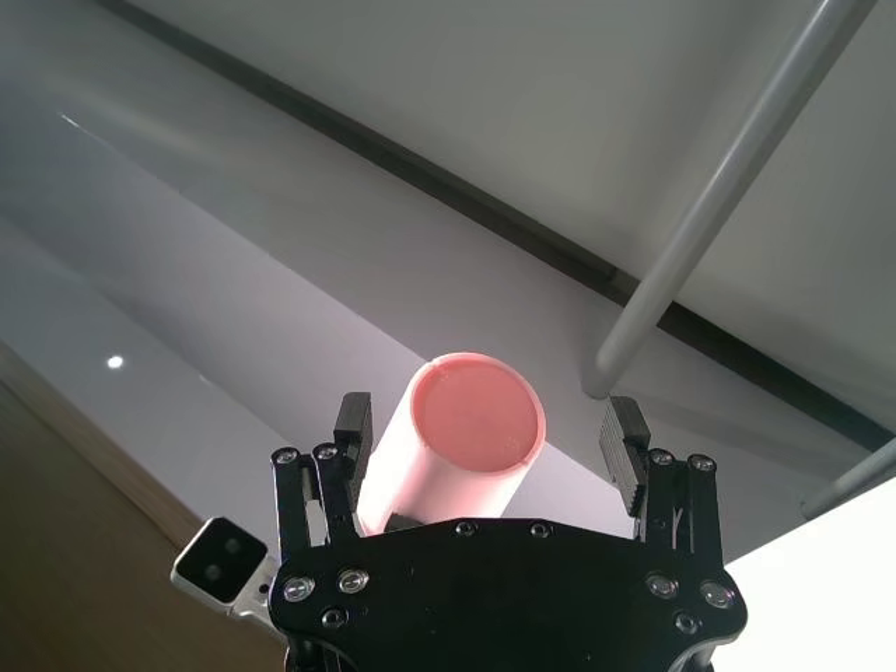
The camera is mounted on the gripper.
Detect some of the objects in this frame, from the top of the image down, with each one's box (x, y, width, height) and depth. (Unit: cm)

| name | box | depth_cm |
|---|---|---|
| grey metal pole | [584, 0, 292, 398] | 48.7 |
| pink cup | [357, 353, 189, 182] | 20.4 |
| grey metal pole | [802, 440, 94, 79] | 71.8 |

